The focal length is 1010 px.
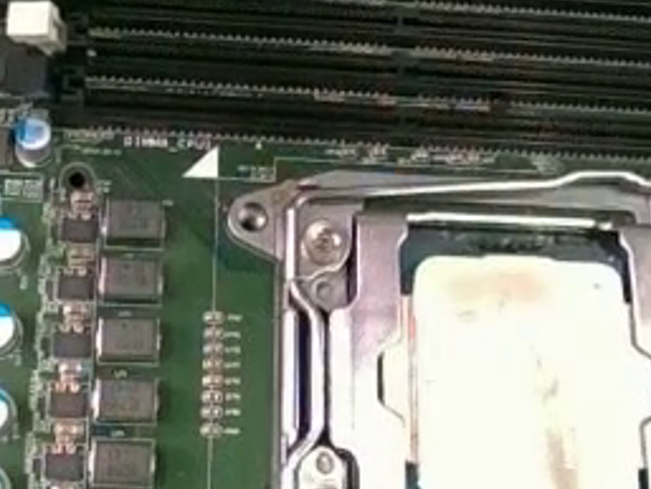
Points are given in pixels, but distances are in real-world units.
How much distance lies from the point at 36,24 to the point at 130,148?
30mm

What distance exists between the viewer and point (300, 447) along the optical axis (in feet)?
0.574

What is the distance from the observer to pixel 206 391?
178mm

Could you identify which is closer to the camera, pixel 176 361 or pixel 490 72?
pixel 176 361

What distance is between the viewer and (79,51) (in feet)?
0.596

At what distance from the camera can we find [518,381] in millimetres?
182

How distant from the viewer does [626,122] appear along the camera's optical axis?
0.204 m

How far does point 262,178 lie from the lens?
0.621 ft

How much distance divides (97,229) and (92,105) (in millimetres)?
23

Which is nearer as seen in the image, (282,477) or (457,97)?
(282,477)

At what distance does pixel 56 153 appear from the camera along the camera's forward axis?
7.17 inches

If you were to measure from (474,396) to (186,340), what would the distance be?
51 millimetres

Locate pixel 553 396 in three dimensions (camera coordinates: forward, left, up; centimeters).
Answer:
(18.3, -3.9, -2.6)

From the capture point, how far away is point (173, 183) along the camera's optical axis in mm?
186

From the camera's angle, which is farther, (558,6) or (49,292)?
(558,6)

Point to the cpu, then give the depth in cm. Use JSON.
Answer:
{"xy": [528, 386], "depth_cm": 18.2}

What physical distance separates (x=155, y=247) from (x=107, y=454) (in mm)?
38

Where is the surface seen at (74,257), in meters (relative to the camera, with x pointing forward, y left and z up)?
(0.178, 0.045, -0.002)
